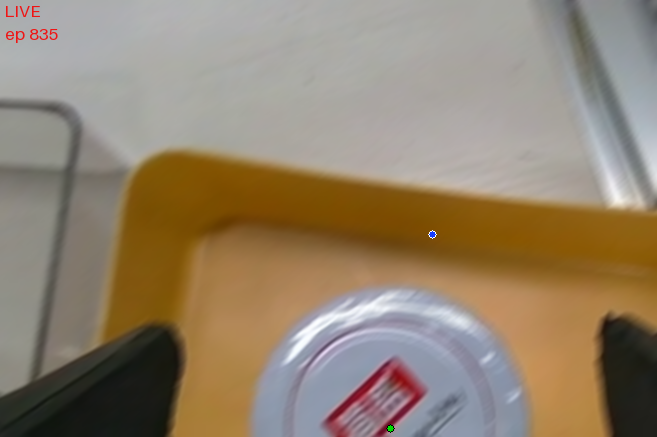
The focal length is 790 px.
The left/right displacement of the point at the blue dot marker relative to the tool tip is 1 cm right.
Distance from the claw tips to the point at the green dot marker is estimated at 3 cm.
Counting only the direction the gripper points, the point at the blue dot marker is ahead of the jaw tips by 9 cm.
